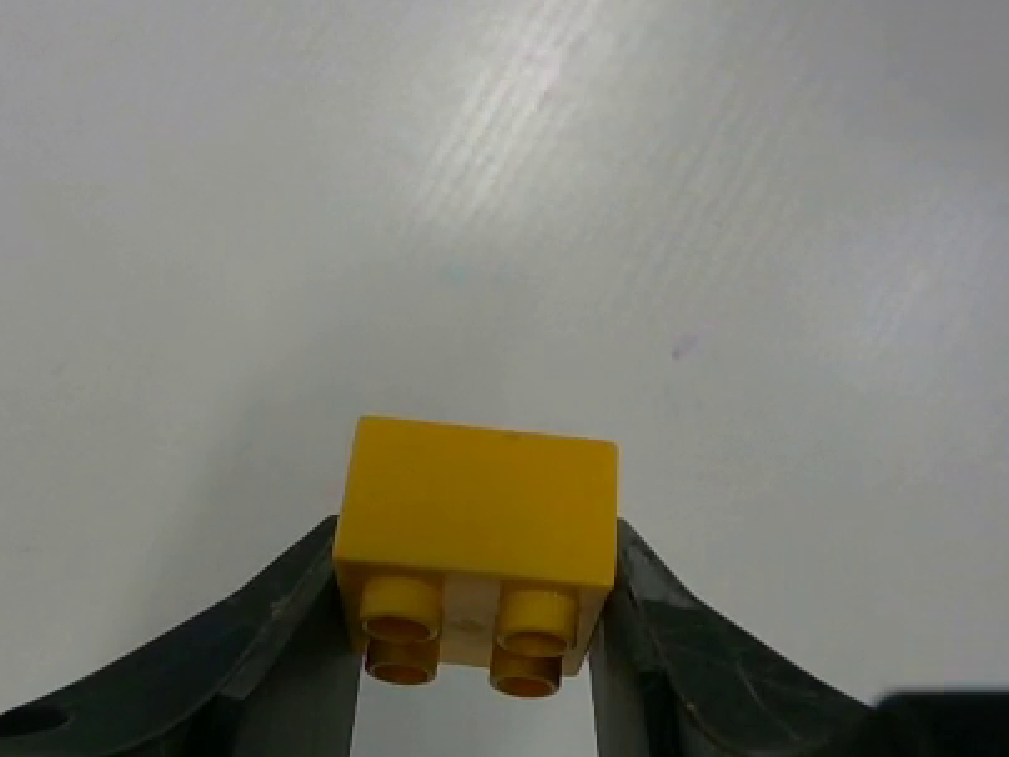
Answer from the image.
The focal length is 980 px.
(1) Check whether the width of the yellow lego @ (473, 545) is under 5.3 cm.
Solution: Yes
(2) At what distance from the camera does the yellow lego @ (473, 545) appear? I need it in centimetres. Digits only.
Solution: 10.9
